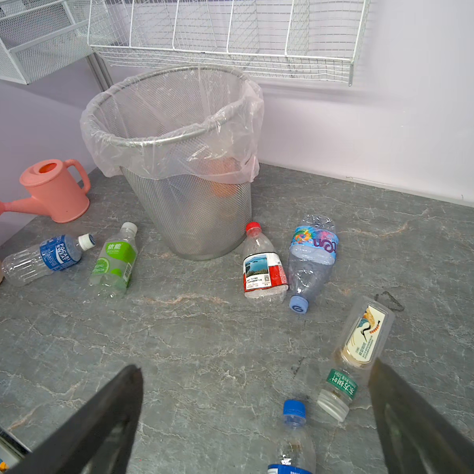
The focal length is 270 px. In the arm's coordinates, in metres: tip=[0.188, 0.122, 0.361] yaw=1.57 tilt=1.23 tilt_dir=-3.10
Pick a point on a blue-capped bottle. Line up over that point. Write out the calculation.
Blue-capped bottle: at (313, 247)
Where the gripper would land: (279, 471)
Error right in the image ≈ 0.083 m
Error up in the image ≈ 0.302 m
Image right, in the arm's axes = (cos(yaw), sin(yaw)) = (cos(1.57), sin(1.57)) = (0.001, 1.000)
Image up, in the arm's axes = (-sin(yaw), cos(yaw)) = (-1.000, 0.001)
Move = error right × image right + error up × image up = 0.083 × (0.001, 1.000) + 0.302 × (-1.000, 0.001) = (-0.302, 0.083) m
Target = tip + move = (0.188, 0.122) + (-0.302, 0.083) = (-0.114, 0.205) m
Length of the move = √((-0.302)² + 0.083²) = 0.313 m
Lined up before the move (within 0.02 m)? 0.313 ≥ 0.02, so no
